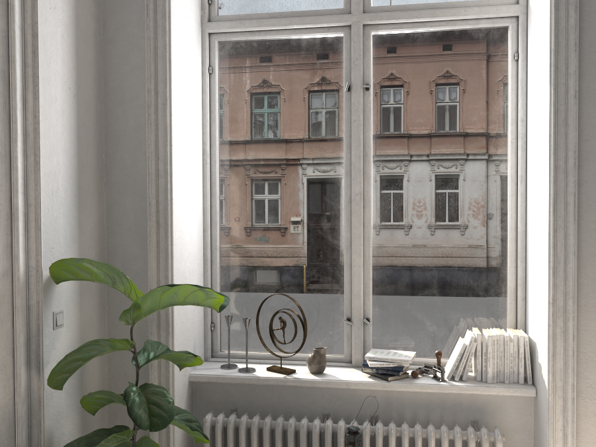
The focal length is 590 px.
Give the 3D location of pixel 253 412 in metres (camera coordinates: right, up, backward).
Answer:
(-0.24, -1.02, -3.17)

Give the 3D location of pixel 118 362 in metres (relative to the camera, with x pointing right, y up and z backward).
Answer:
(-0.92, -0.71, -3.00)

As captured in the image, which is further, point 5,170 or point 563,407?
point 563,407

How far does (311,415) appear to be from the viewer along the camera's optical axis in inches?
123

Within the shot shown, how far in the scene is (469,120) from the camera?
125 inches

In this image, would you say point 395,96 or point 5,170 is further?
point 395,96

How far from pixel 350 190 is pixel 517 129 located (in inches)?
37.3

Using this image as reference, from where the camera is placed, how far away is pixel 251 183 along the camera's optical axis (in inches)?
133

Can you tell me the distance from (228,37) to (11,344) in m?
2.01

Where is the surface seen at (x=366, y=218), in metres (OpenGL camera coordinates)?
(0.38, 0.03, -3.26)

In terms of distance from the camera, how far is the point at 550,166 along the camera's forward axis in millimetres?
2629

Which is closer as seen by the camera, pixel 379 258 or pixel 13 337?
pixel 13 337

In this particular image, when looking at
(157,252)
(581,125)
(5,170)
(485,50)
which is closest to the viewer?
(5,170)

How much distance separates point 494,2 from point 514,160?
2.78 feet

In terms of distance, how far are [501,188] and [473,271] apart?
472mm

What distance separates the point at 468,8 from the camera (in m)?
3.12

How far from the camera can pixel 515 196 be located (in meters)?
3.13

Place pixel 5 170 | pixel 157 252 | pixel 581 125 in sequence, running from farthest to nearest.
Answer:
1. pixel 157 252
2. pixel 581 125
3. pixel 5 170

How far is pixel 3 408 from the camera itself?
89.4 inches

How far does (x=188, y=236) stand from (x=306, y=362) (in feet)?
3.05

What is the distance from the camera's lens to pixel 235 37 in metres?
3.36

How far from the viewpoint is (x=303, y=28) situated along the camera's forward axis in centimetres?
330

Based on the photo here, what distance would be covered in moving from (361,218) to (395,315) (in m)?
0.58
